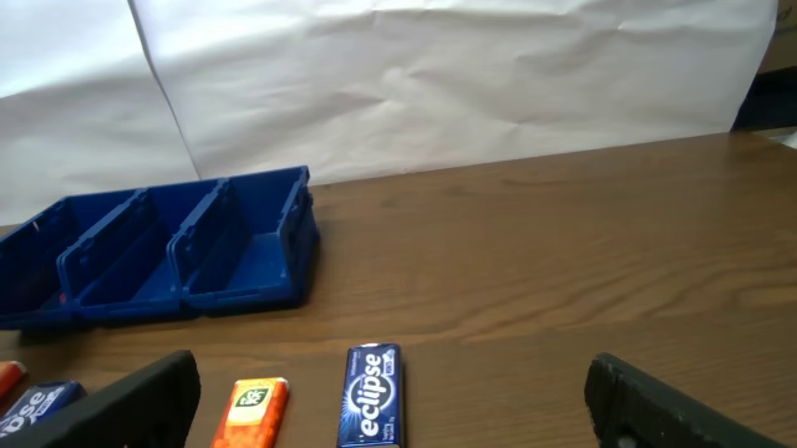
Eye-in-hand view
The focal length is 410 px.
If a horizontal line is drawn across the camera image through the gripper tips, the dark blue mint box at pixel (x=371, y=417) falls below it.
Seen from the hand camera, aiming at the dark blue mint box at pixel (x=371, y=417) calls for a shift down.
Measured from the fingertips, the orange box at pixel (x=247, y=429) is 21.5 centimetres away.
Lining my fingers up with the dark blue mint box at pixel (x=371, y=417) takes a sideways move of 1.7 centimetres to the left.
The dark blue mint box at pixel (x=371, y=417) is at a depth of 25.3 centimetres.
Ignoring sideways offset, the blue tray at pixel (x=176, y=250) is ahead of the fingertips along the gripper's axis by 22.4 centimetres.
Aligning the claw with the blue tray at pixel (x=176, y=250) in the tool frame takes 19.6 centimetres to the left and 11.1 centimetres down.
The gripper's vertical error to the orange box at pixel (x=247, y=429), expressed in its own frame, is 16.6 centimetres down.
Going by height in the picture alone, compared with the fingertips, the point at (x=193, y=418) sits lower.
